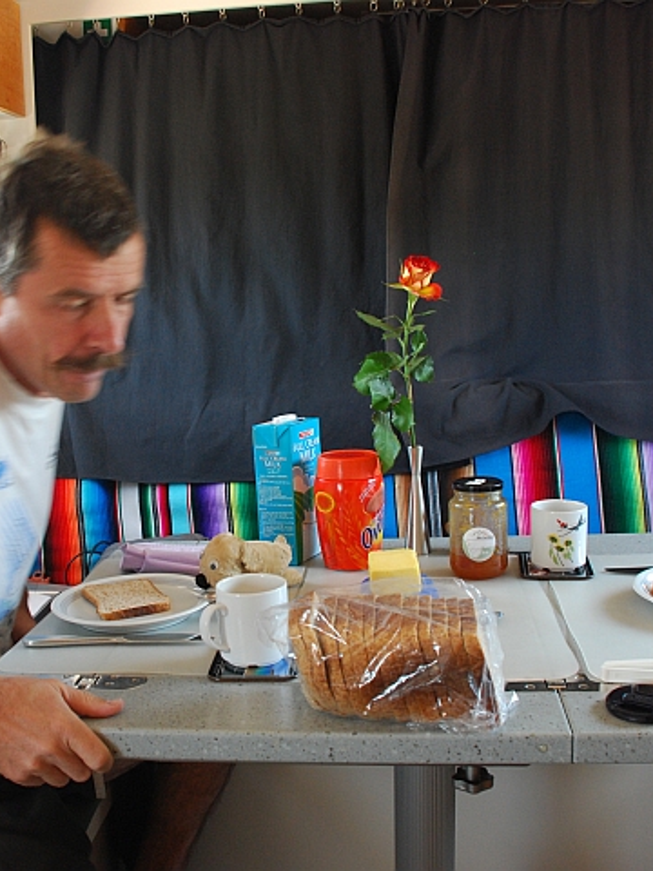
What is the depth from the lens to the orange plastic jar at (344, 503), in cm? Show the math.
Edges: (348, 449), (348, 571)
Actual span across the line of sight ≈ 17.6 cm
Apparent span = 571 - 449 = 122 px
Focal length ≈ 980 px
Distance from the camera = focal length · actual span / apparent span = 980 · 17.6 / 122 = 141.4 cm
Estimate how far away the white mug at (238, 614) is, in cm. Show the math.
Edges: (244, 573), (244, 668)
Actual span across the line of sight ≈ 10.4 cm
Apparent span = 668 - 573 = 95 px
Distance from the camera = focal length · actual span / apparent span = 980 · 10.4 / 95 = 107.3 cm
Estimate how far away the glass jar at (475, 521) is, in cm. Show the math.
Edges: (477, 475), (479, 580)
Actual span across the line of sight ≈ 14.3 cm
Apparent span = √((479 - 477)² + (580 - 475)²) = 105 px
Distance from the camera = focal length · actual span / apparent span = 980 · 14.3 / 105 = 133.5 cm
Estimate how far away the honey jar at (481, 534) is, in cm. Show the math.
Edges: (475, 476), (479, 580)
Actual span across the line of sight ≈ 14.2 cm
Apparent span = √((479 - 475)² + (580 - 476)²) = 104 px
Distance from the camera = focal length · actual span / apparent span = 980 · 14.2 / 104 = 133.8 cm
